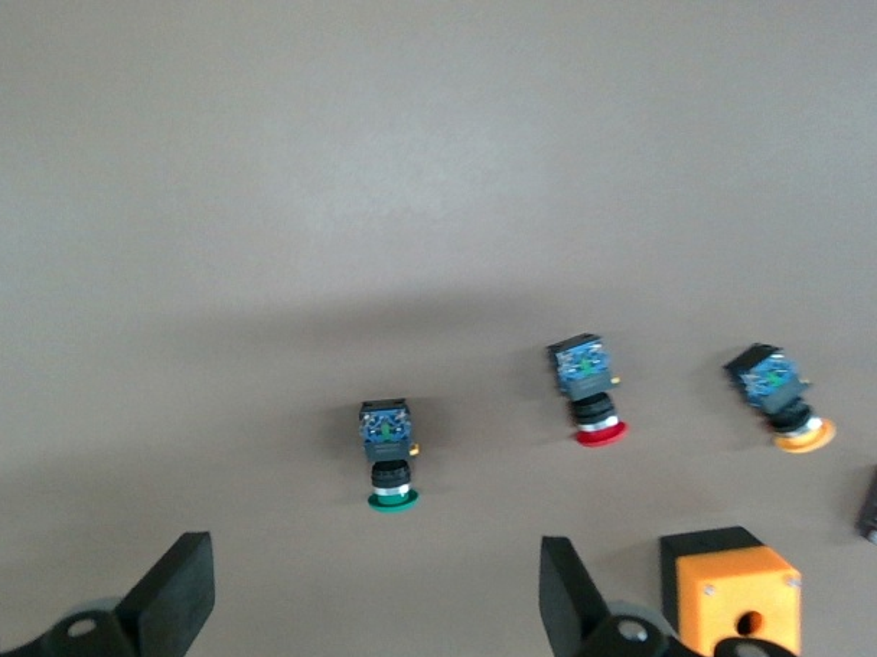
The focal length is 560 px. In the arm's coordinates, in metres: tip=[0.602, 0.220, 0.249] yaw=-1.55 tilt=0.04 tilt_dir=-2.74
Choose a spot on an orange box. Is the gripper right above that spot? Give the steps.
Orange box: at (734, 592)
Spot straight below the gripper: (395, 375)
Offset right in the image ≈ 0.239 m
Offset up in the image ≈ -0.152 m
Image right, in the arm's axes = (cos(yaw), sin(yaw)) = (cos(-1.55), sin(-1.55)) = (0.021, -1.000)
Image up, in the arm's axes = (-sin(yaw), cos(yaw)) = (1.000, 0.021)
Move = offset right * image right + offset up * image up = 0.239 * (0.021, -1.000) + (-0.152) * (1.000, 0.021) = (-0.147, -0.242) m
Target = tip + move = (0.602, 0.220) + (-0.147, -0.242) = (0.455, -0.022) m
Distance to move = sqrt((-0.147)^2 + (-0.242)^2) = 0.283 m
Lined up (within 0.02 m)? 0.283 >= 0.02, so no
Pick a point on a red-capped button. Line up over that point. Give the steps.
Red-capped button: at (590, 389)
Spot straight below the gripper: (395, 375)
Offset right in the image ≈ 0.138 m
Offset up in the image ≈ -0.007 m
Image right, in the arm's axes = (cos(yaw), sin(yaw)) = (cos(-1.55), sin(-1.55)) = (0.021, -1.000)
Image up, in the arm's axes = (-sin(yaw), cos(yaw)) = (1.000, 0.021)
Move = offset right * image right + offset up * image up = 0.138 * (0.021, -1.000) + (-0.007) * (1.000, 0.021) = (-0.004, -0.138) m
Target = tip + move = (0.602, 0.220) + (-0.004, -0.138) = (0.598, 0.082) m
Distance to move = sqrt((-0.004)^2 + (-0.138)^2) = 0.138 m
Lined up already (within 0.02 m)? 0.138 >= 0.02, so no
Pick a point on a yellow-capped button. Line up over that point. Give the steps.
Yellow-capped button: at (778, 396)
Spot straight below the gripper: (395, 375)
Offset right in the image ≈ 0.279 m
Offset up in the image ≈ -0.017 m
Image right, in the arm's axes = (cos(yaw), sin(yaw)) = (cos(-1.55), sin(-1.55)) = (0.021, -1.000)
Image up, in the arm's axes = (-sin(yaw), cos(yaw)) = (1.000, 0.021)
Move = offset right * image right + offset up * image up = 0.279 * (0.021, -1.000) + (-0.017) * (1.000, 0.021) = (-0.011, -0.279) m
Target = tip + move = (0.602, 0.220) + (-0.011, -0.279) = (0.591, -0.059) m
Distance to move = sqrt((-0.011)^2 + (-0.279)^2) = 0.279 m
Lined up already (within 0.02 m)? 0.279 >= 0.02, so no
